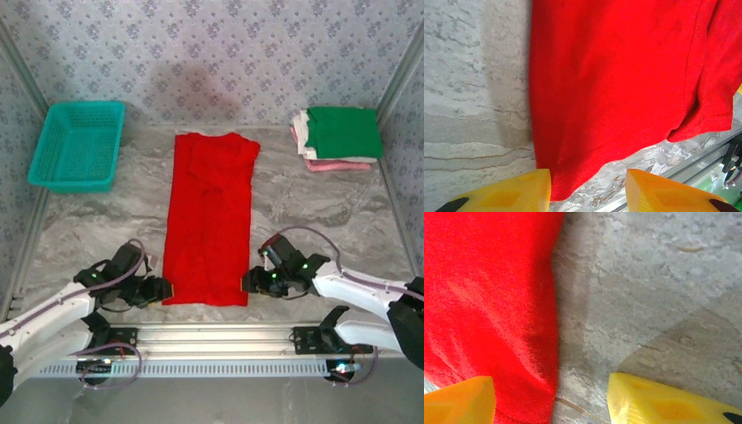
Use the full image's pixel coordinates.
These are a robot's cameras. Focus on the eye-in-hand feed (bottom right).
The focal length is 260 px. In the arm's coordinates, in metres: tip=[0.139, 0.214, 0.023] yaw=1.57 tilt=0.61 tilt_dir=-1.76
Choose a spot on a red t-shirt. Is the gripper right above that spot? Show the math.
Red t-shirt: at (462, 262)
Spot straight below the gripper: (570, 368)
Error right in the picture ≈ -0.051 m
Error up in the picture ≈ 0.038 m
Picture right, in the arm's axes = (cos(yaw), sin(yaw)) = (cos(1.57), sin(1.57)) = (0.001, 1.000)
Picture up, in the arm's axes = (-sin(yaw), cos(yaw)) = (-1.000, 0.001)
Move = error right × picture right + error up × picture up = -0.051 × (0.001, 1.000) + 0.038 × (-1.000, 0.001) = (-0.038, -0.051) m
New position = tip + move = (0.139, 0.214) + (-0.038, -0.051) = (0.101, 0.163) m
Distance to move = √((-0.038)² + (-0.051)²) = 0.064 m
Lined up (within 0.02 m)? 0.064 ≥ 0.02, so no
